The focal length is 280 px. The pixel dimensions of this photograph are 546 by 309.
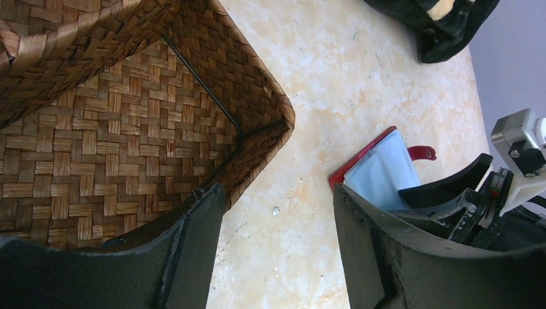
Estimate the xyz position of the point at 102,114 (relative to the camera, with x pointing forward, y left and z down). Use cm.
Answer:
(18.8, 11.9, -2.7)

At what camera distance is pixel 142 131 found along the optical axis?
20.2 centimetres

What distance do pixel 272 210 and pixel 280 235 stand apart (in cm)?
2.5

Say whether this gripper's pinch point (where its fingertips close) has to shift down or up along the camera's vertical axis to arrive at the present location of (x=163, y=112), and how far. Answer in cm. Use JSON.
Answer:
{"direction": "up", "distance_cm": 5.1}

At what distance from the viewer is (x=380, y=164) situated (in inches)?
13.83

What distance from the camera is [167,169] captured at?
20.9 cm

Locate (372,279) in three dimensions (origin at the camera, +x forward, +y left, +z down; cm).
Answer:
(8.8, -3.0, 4.0)

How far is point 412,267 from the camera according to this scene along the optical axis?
0.062m

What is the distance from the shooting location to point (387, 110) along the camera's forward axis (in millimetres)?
391

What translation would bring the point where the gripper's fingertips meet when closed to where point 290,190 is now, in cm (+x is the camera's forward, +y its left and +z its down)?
(12.5, -1.2, 1.6)

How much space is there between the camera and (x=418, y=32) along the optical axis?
452mm

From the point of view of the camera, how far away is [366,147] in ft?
1.151

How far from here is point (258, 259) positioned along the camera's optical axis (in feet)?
0.802

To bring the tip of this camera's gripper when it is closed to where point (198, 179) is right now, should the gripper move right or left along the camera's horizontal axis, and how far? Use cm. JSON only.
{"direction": "left", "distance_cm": 6.3}

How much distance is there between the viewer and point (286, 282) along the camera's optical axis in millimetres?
259

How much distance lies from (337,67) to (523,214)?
0.236 metres

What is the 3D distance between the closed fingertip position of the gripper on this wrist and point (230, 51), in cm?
10.0

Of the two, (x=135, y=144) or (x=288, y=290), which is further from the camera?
(x=288, y=290)

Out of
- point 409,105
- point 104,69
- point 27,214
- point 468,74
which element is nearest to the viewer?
point 27,214

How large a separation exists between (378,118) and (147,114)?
11.47 inches

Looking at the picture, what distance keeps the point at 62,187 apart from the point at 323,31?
30.1 cm

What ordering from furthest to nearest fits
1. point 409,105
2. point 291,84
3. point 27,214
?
point 409,105, point 291,84, point 27,214

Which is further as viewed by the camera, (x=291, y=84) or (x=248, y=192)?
(x=291, y=84)

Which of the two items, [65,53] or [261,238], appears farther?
[261,238]

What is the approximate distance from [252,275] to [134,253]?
0.198 meters

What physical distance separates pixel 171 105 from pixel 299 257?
0.599ft

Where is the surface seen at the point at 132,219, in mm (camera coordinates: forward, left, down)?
(191, 100, 45)
